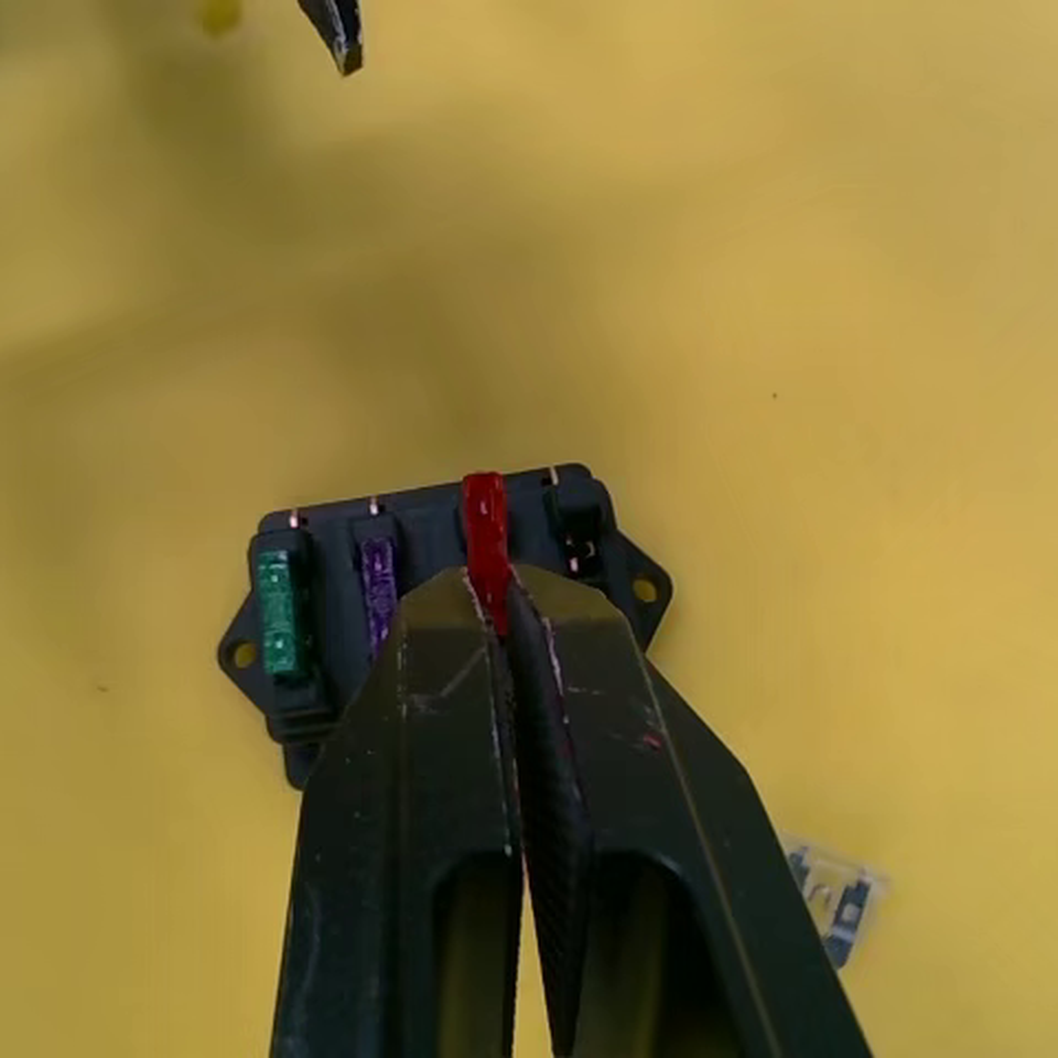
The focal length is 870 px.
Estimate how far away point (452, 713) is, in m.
0.067
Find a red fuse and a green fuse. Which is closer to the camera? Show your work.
Red fuse: at (481, 534), depth ≈ 10.1 cm
Green fuse: at (285, 644), depth ≈ 15.0 cm
Comparison: 10.1 < 15.0
Closer to the camera: red fuse
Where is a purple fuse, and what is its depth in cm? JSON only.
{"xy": [378, 552], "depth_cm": 15.6}
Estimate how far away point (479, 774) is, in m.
0.062
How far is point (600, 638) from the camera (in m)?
0.074
